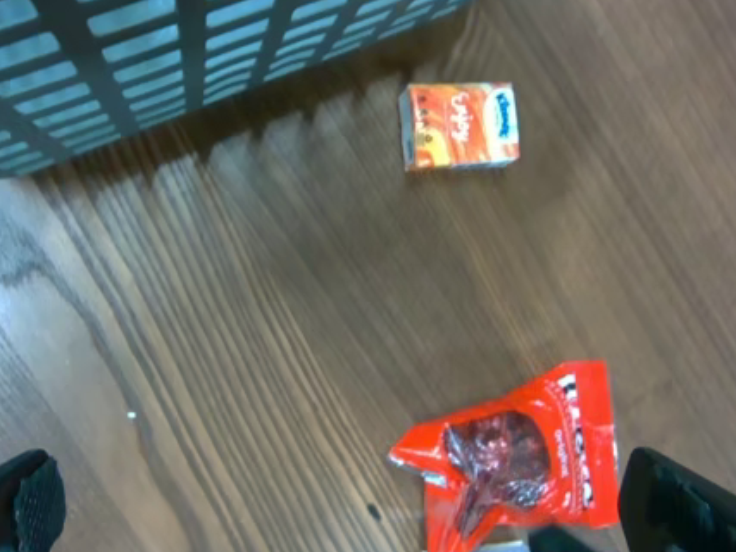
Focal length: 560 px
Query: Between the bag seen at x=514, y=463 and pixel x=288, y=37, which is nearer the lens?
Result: pixel x=288, y=37
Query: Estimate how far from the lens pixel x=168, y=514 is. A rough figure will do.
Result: 33 centimeters
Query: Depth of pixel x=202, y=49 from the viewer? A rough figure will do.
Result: 21 centimeters
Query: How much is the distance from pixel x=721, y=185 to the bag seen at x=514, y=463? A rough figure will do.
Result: 28 centimeters
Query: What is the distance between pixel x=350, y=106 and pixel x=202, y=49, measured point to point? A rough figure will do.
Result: 17 centimeters
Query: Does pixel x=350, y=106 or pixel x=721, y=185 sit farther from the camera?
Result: pixel x=721, y=185
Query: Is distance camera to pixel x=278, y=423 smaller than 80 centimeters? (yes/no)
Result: yes
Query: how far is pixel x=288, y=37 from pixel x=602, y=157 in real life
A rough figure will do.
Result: 27 centimeters
